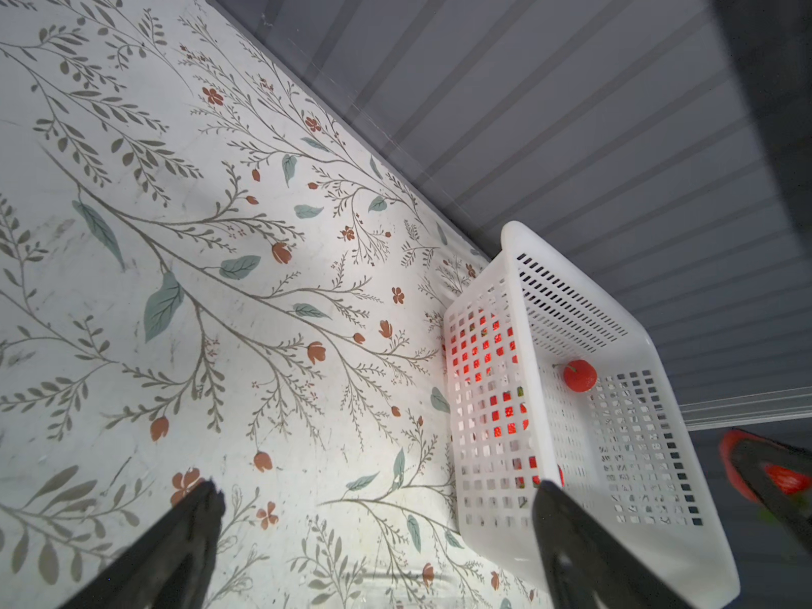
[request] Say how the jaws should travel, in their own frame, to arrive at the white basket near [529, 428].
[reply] right 3.8 in, down 2.9 in and forward 3.7 in
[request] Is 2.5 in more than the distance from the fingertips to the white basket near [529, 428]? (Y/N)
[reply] N
